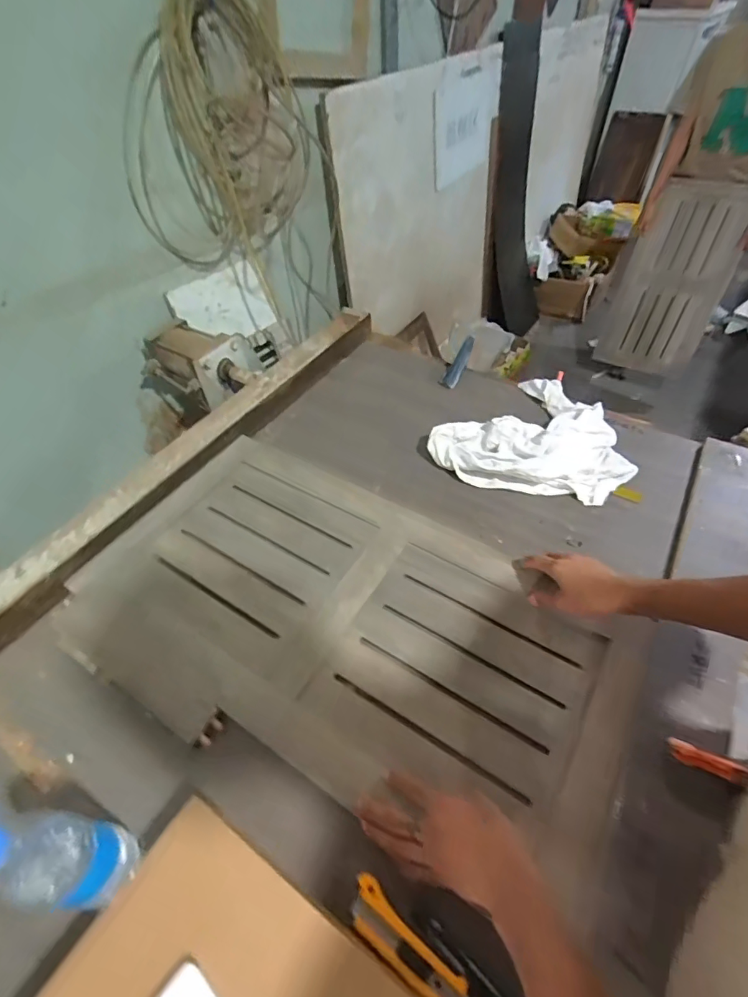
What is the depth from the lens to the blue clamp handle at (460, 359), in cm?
103.7
